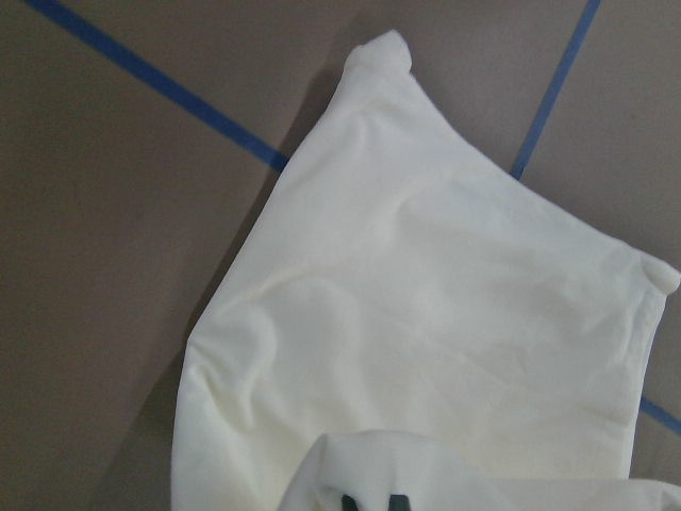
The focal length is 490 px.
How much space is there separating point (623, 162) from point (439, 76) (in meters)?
0.167

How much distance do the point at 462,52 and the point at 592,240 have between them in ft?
0.523

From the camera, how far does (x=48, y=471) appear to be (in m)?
0.251

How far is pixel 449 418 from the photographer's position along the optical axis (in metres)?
0.312

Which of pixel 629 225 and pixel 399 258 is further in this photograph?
pixel 629 225

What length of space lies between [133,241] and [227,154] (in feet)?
0.231

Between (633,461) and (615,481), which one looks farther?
(633,461)

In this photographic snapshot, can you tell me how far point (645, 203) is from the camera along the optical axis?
387 mm

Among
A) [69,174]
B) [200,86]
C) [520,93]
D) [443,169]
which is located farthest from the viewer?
[520,93]

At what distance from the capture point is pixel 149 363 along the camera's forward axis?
0.268 m

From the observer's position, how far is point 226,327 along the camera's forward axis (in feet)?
0.880

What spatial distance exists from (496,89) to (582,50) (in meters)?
0.088

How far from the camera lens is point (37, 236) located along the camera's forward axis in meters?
0.253

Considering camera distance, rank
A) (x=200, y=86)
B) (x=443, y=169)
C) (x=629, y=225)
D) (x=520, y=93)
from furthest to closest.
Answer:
(x=629, y=225), (x=520, y=93), (x=443, y=169), (x=200, y=86)

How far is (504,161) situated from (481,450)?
7.68 inches

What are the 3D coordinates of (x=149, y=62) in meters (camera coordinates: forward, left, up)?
(0.272, 0.106, 0.108)

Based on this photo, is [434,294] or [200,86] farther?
[434,294]

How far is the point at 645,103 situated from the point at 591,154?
7.3cm

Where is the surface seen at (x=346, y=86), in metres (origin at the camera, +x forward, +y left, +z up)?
(0.297, -0.003, 0.103)

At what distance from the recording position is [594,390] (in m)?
0.349

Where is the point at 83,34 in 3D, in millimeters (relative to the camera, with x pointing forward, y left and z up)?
(262, 137, 119)

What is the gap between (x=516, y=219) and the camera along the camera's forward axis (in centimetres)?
32.9

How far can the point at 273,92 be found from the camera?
0.294 meters
